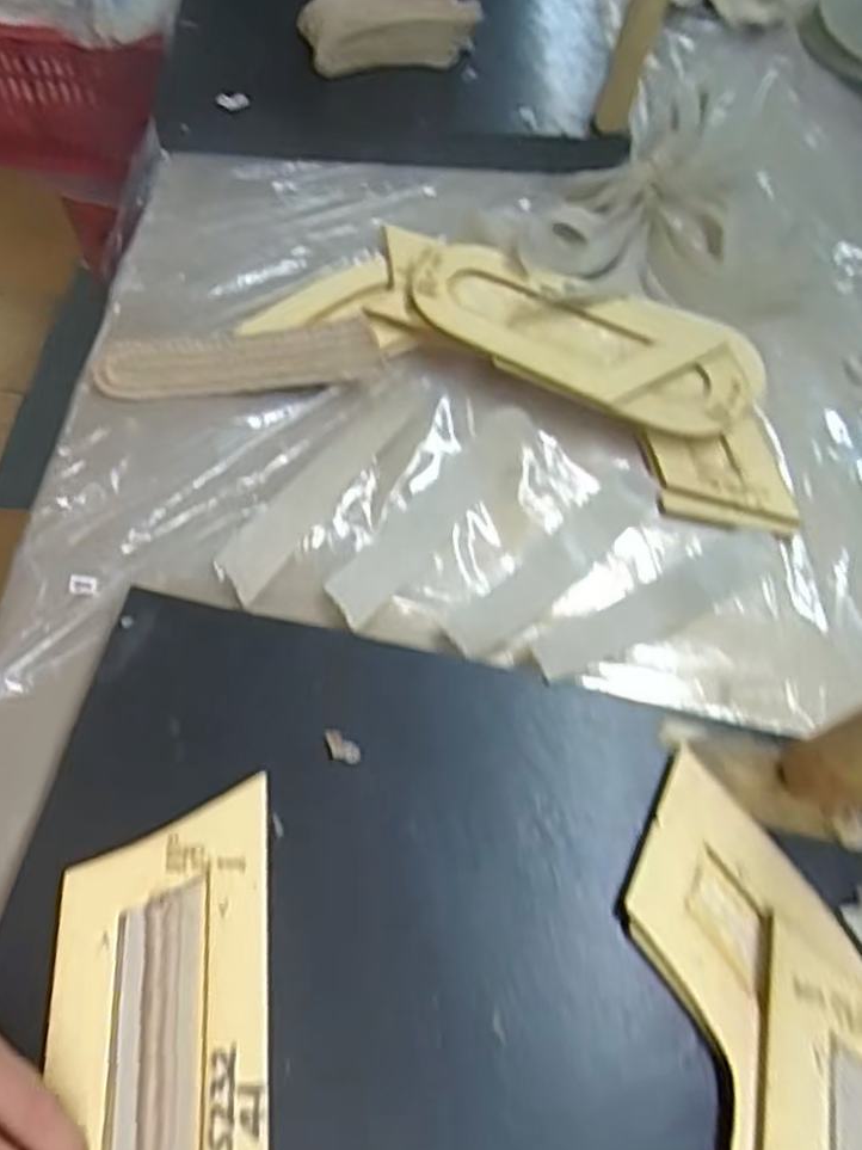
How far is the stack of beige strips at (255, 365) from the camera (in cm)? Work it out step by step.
Endpoints: (90, 377), (380, 348)
True size ≈ 15.0 cm
Apparent size = √((380 - 90)² + (377 - 348)²) = 291 px
Focal length ≈ 880 px
Distance from the camera = focal length · true size / apparent size = 880 · 15.0 / 291 = 45.4 cm
